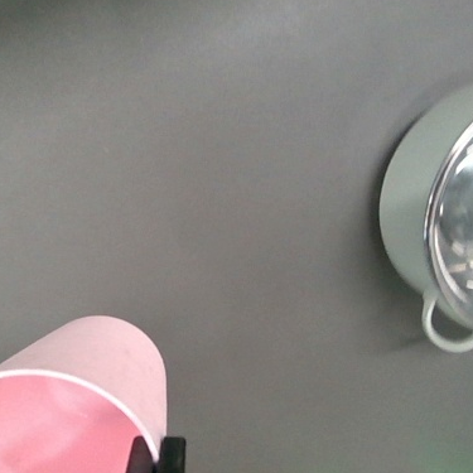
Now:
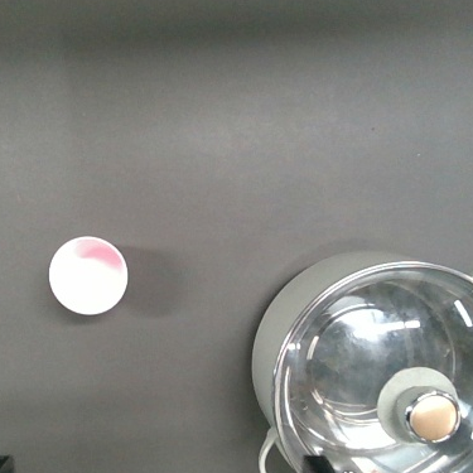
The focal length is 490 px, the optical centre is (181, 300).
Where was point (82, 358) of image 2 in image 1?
[213, 282]
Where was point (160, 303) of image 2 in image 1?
[273, 205]
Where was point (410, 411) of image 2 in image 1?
out of view
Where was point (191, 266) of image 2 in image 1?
[293, 159]
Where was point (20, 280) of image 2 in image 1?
[134, 228]
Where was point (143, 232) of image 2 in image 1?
[236, 141]
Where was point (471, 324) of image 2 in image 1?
out of view
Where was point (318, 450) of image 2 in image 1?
out of view
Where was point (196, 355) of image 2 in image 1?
[321, 244]
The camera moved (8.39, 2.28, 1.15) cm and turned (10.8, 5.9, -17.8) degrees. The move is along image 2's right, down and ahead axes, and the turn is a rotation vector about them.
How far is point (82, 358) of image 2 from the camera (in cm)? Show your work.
In image 1: (213, 282)
Lens distortion: small
Corrected for the turn = (213, 282) rotated by (-10.8, -5.9, 17.8) degrees = (153, 376)
Parallax in x = 153 - 82 = 71 px
Pixels from centre = 153 - 181 = -28 px
Depth = (focal length × move right - pixels from centre × move ahead) / parallax = (490 × 8.39 - (-28) × 1.15) / 71 = (4111.1 - (-32.2)) / 71 = 4143.3 / 71 = 58.4 cm
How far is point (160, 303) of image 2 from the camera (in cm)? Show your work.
In image 1: (273, 205)
Lens distortion: small
Corrected for the turn = (273, 205) rotated by (-10.8, -5.9, 17.8) degrees = (231, 322)
Parallax in x = 231 - 160 = 71 px
Pixels from centre = 231 - 181 = 50 px
Depth = (focal length × move right - pixels from centre × move ahead) / parallax = (490 × 8.39 - 50 × 1.15) / 71 = (4111.1 - 57.5) / 71 = 4053.6 / 71 = 57.1 cm
